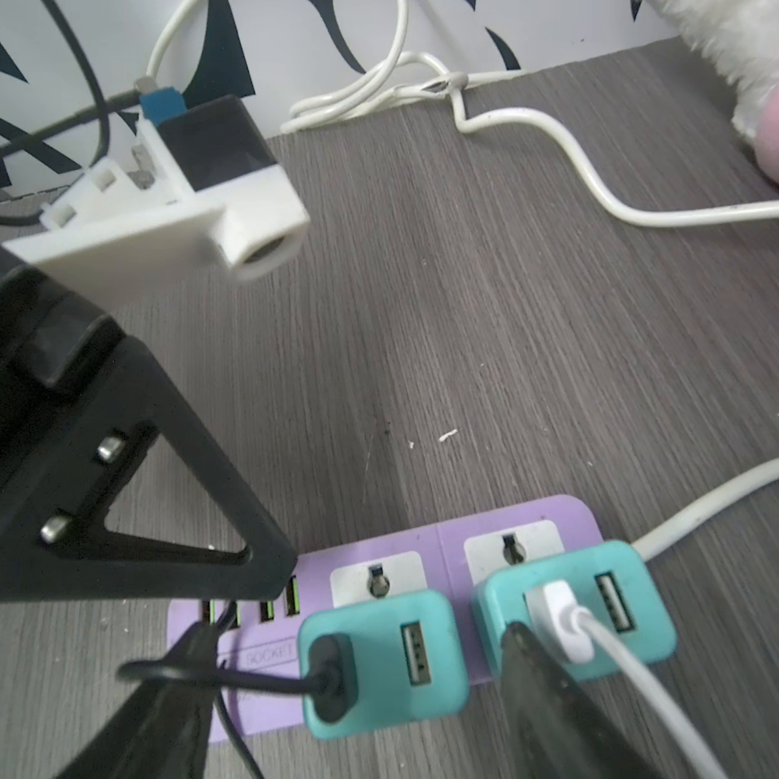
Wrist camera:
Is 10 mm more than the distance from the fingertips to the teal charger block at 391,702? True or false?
False

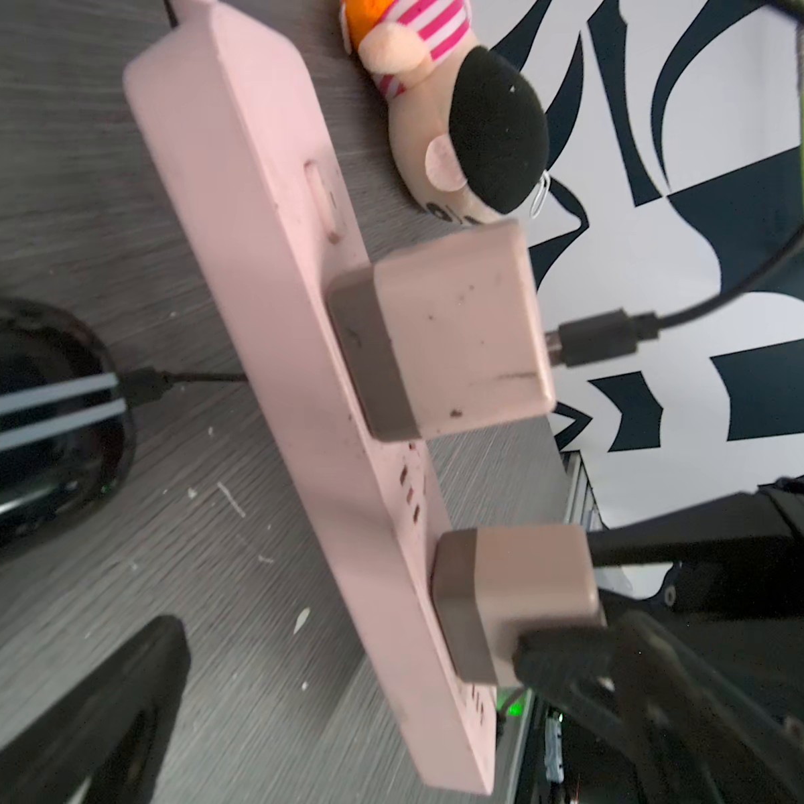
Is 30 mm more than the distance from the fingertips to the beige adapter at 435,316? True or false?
False

